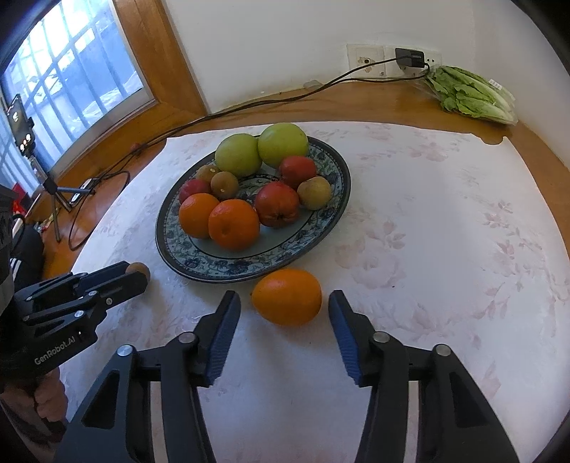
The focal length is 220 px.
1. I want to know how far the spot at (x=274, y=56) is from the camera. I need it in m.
0.336
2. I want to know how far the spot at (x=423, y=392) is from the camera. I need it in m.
0.055
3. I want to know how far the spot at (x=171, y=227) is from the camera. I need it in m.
0.181
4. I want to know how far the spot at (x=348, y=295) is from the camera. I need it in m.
0.127
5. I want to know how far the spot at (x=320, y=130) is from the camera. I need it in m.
0.253
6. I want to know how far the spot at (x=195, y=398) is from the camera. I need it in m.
0.052
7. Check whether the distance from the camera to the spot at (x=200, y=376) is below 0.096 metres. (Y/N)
Y
